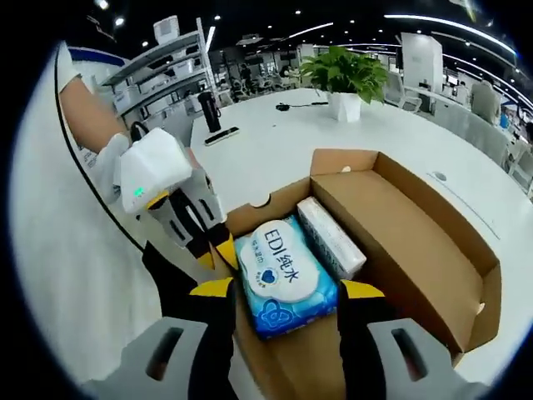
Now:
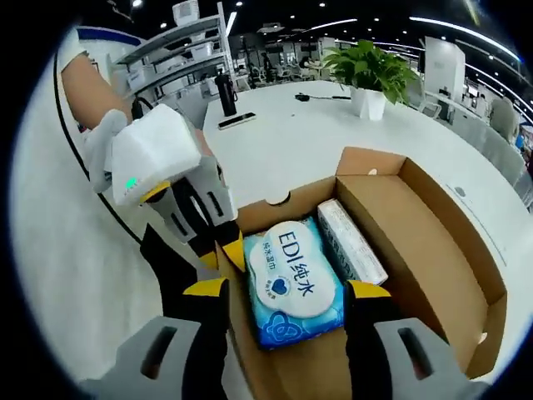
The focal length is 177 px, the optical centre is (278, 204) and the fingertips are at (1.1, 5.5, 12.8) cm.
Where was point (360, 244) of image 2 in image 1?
[337, 234]
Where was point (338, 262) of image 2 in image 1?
[320, 251]
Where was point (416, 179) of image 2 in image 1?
[390, 171]
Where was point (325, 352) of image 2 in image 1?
[320, 338]
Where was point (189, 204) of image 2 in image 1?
[184, 211]
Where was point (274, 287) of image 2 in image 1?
[263, 278]
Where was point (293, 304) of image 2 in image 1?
[282, 290]
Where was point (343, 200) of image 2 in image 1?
[319, 197]
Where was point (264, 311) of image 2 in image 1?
[257, 300]
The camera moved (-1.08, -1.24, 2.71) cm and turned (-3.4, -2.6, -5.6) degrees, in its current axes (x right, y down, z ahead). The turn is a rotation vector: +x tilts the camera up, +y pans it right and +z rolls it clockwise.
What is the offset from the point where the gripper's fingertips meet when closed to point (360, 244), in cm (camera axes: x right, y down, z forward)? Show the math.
Same point in image 1: (337, 234)
Lens distortion: too large to triangulate
Depth ~ 16.5 cm
Right of the camera ~ 8.4 cm
Down from the camera ~ 4.1 cm
Offset = (right, down, depth) - fingertips = (8.4, 4.1, 16.5) - (1.1, 5.5, 12.8) = (7.3, -1.4, 3.7) cm
If I closed now, would that point be between the fingertips? no
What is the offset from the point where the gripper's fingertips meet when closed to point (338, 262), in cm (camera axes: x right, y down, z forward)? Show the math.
Same point in image 1: (320, 251)
Lens distortion: too large to triangulate
Depth ~ 18.8 cm
Right of the camera ~ 6.9 cm
Down from the camera ~ 6.8 cm
Offset = (right, down, depth) - fingertips = (6.9, 6.8, 18.8) - (1.1, 5.5, 12.8) = (5.8, 1.3, 6.0) cm
If I closed now, would that point be between the fingertips? no
